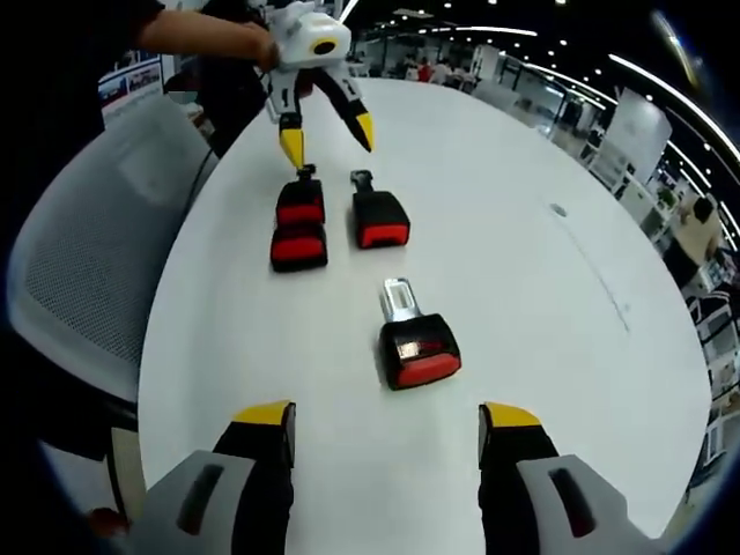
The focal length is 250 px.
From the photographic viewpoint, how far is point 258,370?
16.5 centimetres

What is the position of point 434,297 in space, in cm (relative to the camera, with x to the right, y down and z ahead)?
(5.1, 1.0, 21.9)

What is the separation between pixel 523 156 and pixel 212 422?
780 mm

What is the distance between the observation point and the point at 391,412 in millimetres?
159

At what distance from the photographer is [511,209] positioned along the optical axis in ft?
1.066

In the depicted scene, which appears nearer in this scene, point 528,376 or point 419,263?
point 528,376

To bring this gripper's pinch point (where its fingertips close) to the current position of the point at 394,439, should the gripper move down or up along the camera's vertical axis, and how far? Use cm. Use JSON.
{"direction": "down", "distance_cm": 4.5}

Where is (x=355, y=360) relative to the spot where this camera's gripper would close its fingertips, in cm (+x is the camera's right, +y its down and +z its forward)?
(-2.1, -0.6, 5.4)

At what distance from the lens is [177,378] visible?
0.481 ft

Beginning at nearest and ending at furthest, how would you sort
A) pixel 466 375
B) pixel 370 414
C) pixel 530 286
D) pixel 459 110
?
pixel 370 414 < pixel 466 375 < pixel 530 286 < pixel 459 110

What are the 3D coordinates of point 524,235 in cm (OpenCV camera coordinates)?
(20.3, -7.2, 29.2)

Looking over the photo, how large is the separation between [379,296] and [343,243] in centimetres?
7.2

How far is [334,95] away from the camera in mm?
228

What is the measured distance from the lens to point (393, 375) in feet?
0.517

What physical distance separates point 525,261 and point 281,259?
0.892 feet

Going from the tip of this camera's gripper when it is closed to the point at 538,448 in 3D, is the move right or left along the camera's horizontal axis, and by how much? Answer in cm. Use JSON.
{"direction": "right", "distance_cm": 4.9}

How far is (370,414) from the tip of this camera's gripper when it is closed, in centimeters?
4.3

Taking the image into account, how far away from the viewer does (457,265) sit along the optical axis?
24.4 centimetres

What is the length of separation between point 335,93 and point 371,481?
0.381 m

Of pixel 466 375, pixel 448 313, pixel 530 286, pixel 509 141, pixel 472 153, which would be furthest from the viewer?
pixel 509 141

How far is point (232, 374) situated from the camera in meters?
0.160

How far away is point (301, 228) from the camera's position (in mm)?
215

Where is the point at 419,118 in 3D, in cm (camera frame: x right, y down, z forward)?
(11.4, -46.7, 55.7)

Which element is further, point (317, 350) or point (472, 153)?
point (472, 153)

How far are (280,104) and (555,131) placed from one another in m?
5.780

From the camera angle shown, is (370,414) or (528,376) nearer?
(370,414)

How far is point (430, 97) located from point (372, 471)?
1198 mm
